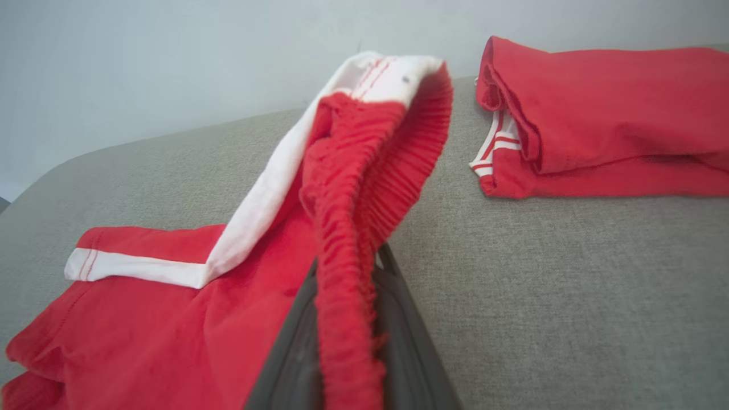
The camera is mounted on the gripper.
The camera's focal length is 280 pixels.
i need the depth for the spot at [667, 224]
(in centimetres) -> 13.2 centimetres
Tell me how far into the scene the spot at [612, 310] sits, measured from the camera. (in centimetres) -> 11.4 centimetres
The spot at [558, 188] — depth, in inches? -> 5.6 inches
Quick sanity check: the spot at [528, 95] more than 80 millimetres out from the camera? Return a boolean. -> True
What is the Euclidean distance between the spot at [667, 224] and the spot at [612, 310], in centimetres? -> 6.1 centimetres
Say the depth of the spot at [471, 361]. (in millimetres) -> 112 millimetres
